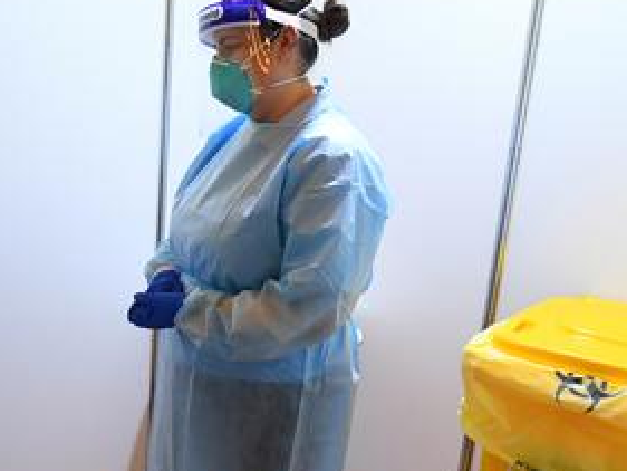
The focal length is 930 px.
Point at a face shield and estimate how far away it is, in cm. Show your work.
Location: (244, 47)
Edge pixels: (228, 106), (255, 1)
Apparent size = √((255 - 228)² + (106 - 1)²) = 108 px
Actual size ≈ 21.2 cm
Distance = focal length × actual size / apparent size = 930 × 21.2 / 108 = 182.6 cm
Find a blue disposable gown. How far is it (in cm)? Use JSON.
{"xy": [259, 362], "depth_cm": 181.0}
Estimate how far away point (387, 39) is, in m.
2.689
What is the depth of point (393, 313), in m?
2.815
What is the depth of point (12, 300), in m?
2.464
